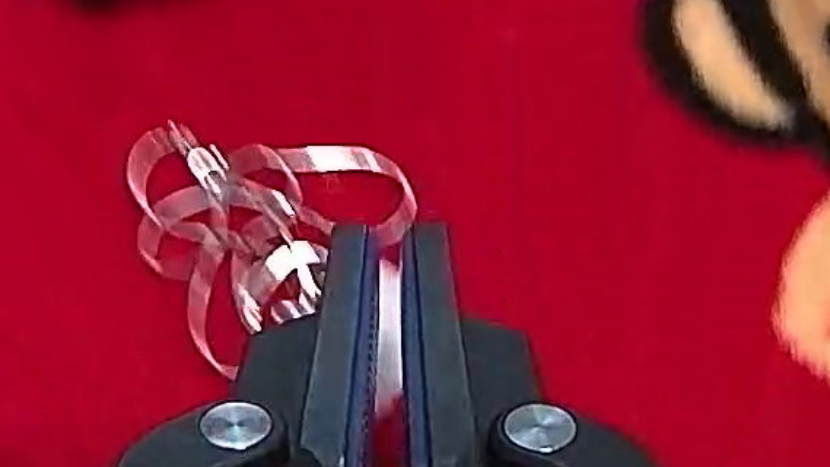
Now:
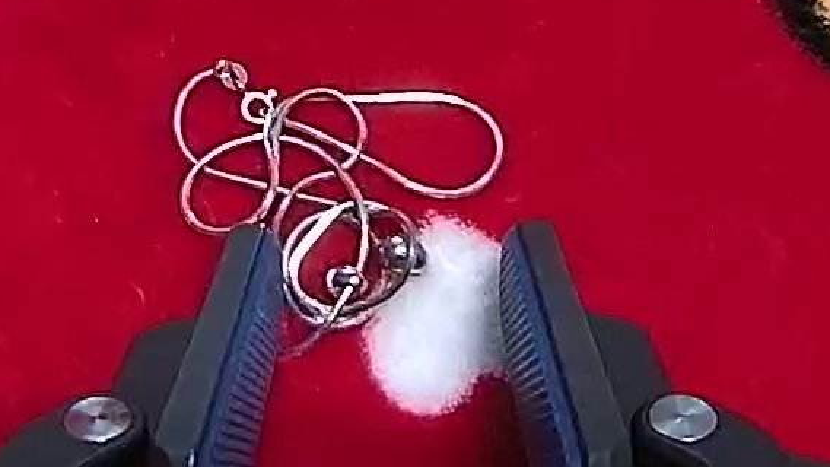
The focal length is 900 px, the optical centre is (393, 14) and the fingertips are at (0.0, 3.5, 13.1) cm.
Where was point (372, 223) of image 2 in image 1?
[308, 266]
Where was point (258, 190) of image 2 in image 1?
[210, 241]
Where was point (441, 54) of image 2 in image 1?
[362, 120]
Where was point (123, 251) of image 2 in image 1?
[101, 295]
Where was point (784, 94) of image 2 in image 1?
[660, 146]
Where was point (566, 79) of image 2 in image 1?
[471, 139]
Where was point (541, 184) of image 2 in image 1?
[449, 231]
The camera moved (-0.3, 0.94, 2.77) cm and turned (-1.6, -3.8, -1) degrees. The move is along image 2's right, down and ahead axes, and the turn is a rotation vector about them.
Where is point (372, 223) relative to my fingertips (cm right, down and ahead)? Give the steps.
Match in image 1: (308, 266)
Lens distortion: too large to triangulate
Estimated depth: about 13.1 cm
Right of the camera = (x - centre x) * depth / focal length = (372 - 393) * 13.1 / 900 = -0.3 cm
Down from the camera = (y - centre y) * depth / focal length = (223 - 14) * 13.1 / 900 = 3.0 cm
Offset = (right, down, depth) - fingertips = (-0.3, 3.0, 13.1) - (0.0, 3.5, 13.1) = (-0.3, -0.5, 0.0) cm
Between the fingers? yes
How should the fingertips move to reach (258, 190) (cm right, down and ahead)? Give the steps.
Match in image 1: (210, 241)
Lens distortion: too large to triangulate
Estimated depth: about 13.2 cm
Right of the camera = (x - centre x) * depth / focal length = (258 - 393) * 13.2 / 900 = -2.0 cm
Down from the camera = (y - centre y) * depth / focal length = (190 - 14) * 13.2 / 900 = 2.6 cm
Offset = (right, down, depth) - fingertips = (-2.0, 2.6, 13.2) - (0.0, 3.5, 13.1) = (-2.0, -0.9, 0.1) cm
Between the fingers? yes
